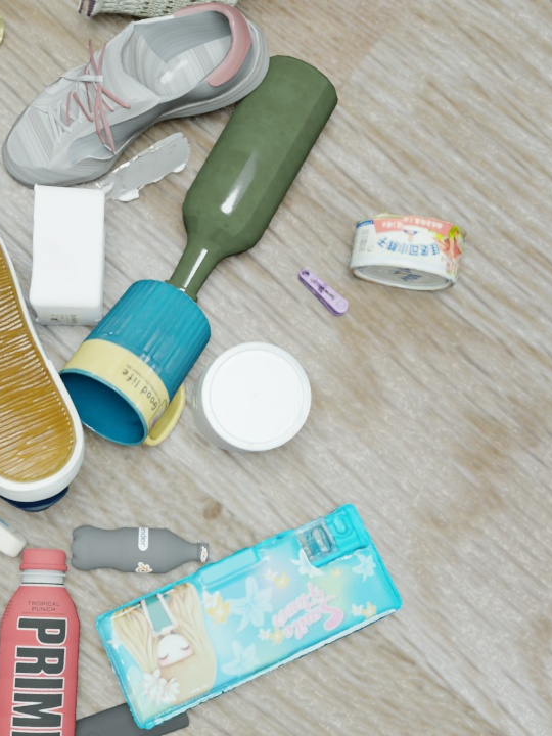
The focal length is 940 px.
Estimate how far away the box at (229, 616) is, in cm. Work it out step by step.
Endpoints: (115, 676), (378, 550)
Actual size ≈ 22.9 cm
Size in the image = √((378 − 115)² + (676 − 550)²) = 292 px
Depth = focal length × actual size ÷ size in the image = 940 × 22.9 ÷ 292 = 73.7 cm
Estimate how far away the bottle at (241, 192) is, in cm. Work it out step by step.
Endpoints: (310, 64), (180, 289)
Actual size ≈ 21.1 cm
Size in the image = √((310 − 180)² + (289 − 64)²) = 260 px
Depth = focal length × actual size ÷ size in the image = 940 × 21.1 ÷ 260 = 76.3 cm
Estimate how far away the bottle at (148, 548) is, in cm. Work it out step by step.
Endpoints: (71, 547), (209, 552)
Actual size ≈ 11.1 cm
Size in the image = √((209 − 71)² + (552 − 547)²) = 138 px
Depth = focal length × actual size ÷ size in the image = 940 × 11.1 ÷ 138 = 75.6 cm
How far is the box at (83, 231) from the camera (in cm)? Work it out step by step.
Endpoints: (175, 132), (67, 325)
Actual size ≈ 17.5 cm
Size in the image = √((175 − 67)² + (325 − 132)²) = 221 px
Depth = focal length × actual size ÷ size in the image = 940 × 17.5 ÷ 221 = 74.4 cm
